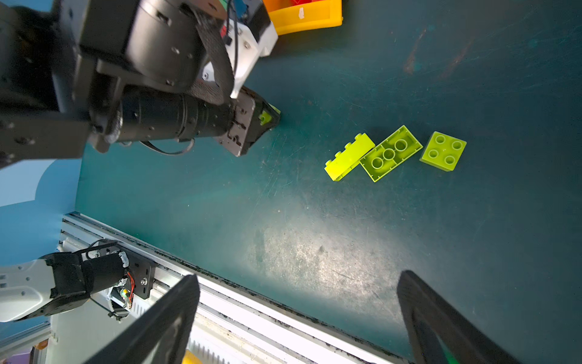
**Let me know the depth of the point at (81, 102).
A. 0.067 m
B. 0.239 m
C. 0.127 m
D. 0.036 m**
C. 0.127 m

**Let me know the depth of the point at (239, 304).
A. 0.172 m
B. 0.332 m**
B. 0.332 m

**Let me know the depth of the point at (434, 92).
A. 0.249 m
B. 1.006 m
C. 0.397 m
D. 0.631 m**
A. 0.249 m

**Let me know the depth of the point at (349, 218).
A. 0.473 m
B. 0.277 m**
B. 0.277 m

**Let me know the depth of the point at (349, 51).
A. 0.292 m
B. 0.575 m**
A. 0.292 m

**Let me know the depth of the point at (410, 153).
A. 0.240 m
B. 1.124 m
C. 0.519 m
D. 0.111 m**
A. 0.240 m

